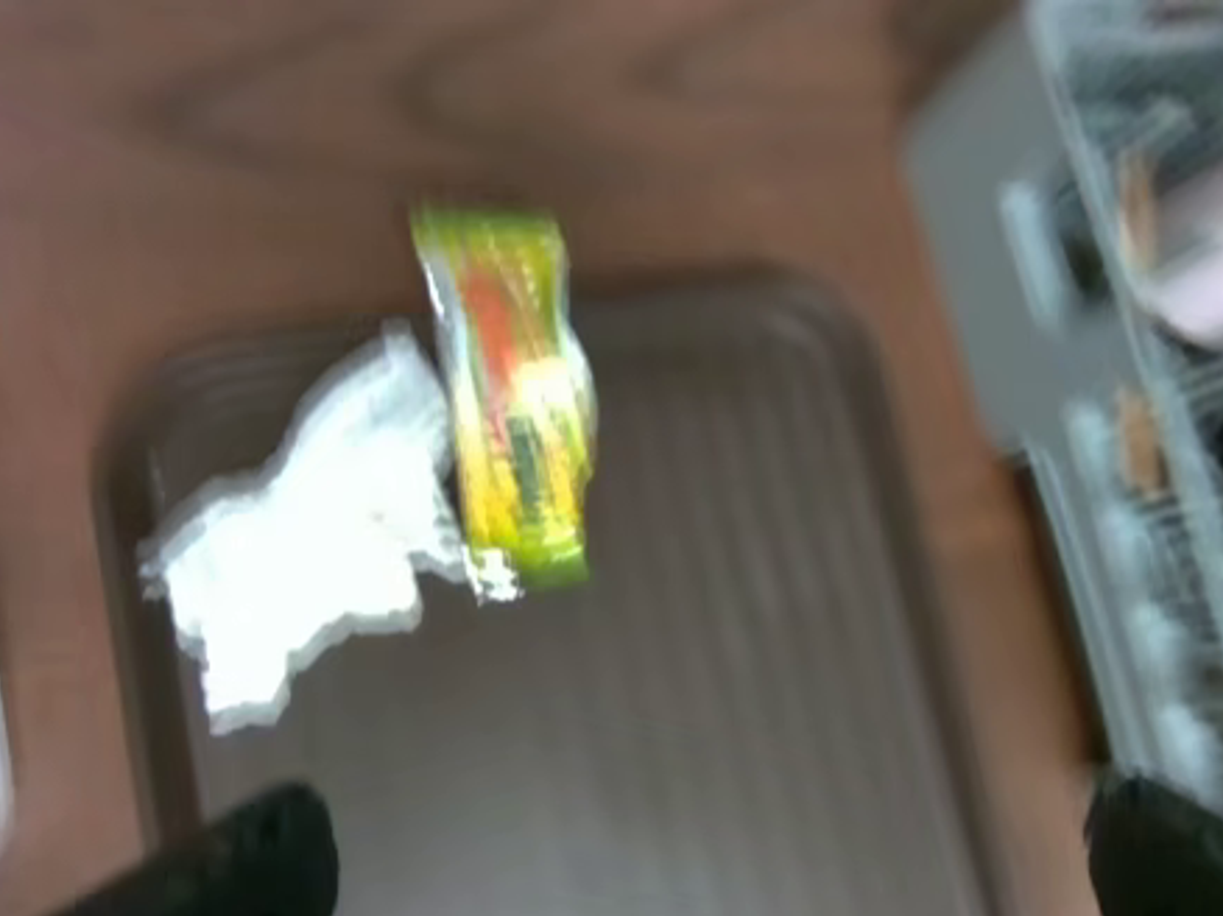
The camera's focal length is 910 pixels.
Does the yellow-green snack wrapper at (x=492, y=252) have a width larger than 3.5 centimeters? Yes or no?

yes

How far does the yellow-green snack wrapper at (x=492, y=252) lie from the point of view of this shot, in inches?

roughly 13.0 inches

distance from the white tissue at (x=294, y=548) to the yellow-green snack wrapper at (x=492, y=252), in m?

roughly 0.125 meters

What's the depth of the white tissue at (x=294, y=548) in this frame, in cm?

roughly 30.1 centimeters

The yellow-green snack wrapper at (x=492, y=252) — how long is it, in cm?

roughly 13.8 centimeters

